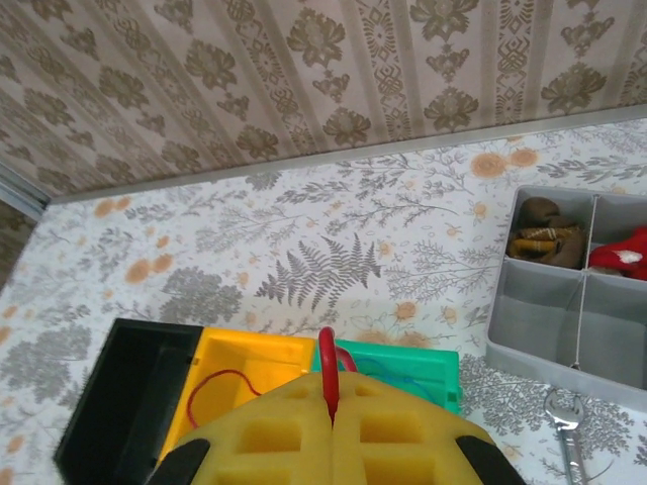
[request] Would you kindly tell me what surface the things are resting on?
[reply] They are on a flat surface with a white covering printed with grey plants and orange flowers.
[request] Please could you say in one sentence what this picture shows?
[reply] The picture shows a yellow gripper holding a red cord-like item over coloured bins, with a divided tray and a wrench to the right.
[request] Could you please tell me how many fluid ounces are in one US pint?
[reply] 16 US fluid ounces
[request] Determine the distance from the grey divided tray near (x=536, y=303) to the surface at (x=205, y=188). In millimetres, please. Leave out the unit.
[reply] 483
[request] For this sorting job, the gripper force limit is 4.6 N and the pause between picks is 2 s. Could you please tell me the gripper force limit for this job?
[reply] The gripper force limit is 4.6 N.
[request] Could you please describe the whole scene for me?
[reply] A yellow gripper holds a thin red cord-like item above black, yellow and green bins on a table with a plant-patterned covering. To the right is a grey divided tray with brown and red fabric-like items in its compartments, and a metal wrench lies below it. Patterned beige and brown wallpaper covers the wall behind.
